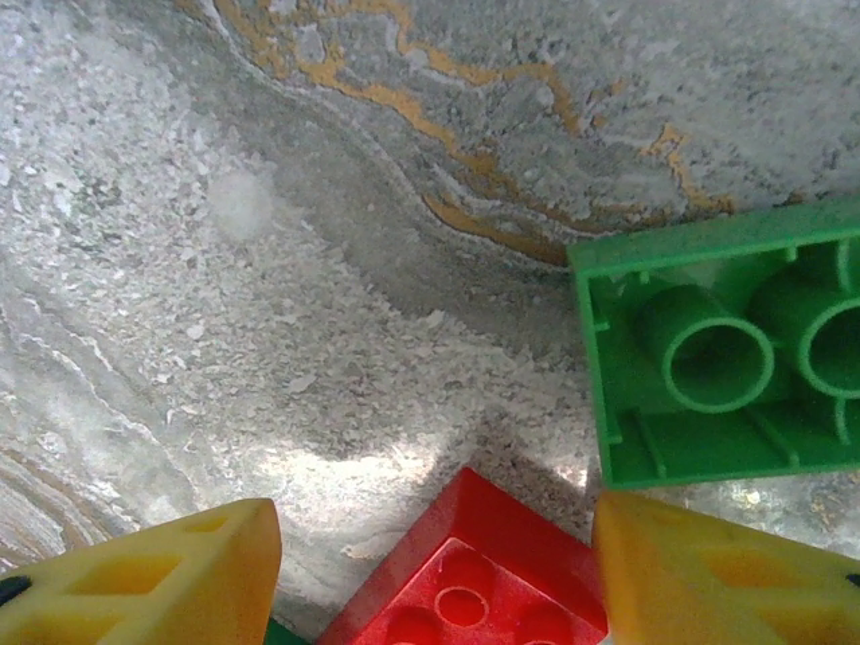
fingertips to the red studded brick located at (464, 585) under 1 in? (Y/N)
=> Y
